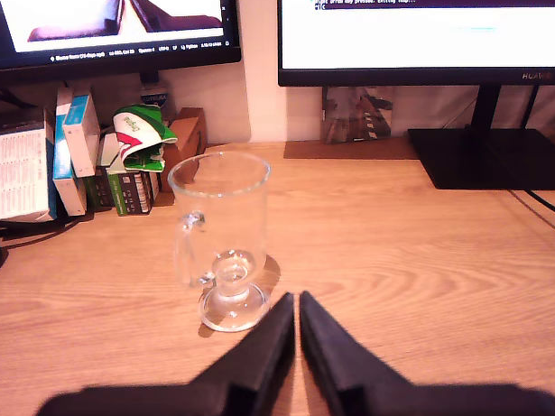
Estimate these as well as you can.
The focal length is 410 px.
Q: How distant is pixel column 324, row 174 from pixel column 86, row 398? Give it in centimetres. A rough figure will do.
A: 45
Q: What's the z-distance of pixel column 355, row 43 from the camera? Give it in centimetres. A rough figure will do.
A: 44
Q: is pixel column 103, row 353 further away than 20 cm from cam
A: Yes
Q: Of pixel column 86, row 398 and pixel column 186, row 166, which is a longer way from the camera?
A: pixel column 186, row 166
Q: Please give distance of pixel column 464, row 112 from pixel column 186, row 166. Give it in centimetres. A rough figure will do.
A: 49
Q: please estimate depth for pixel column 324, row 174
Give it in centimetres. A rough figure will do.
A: 50
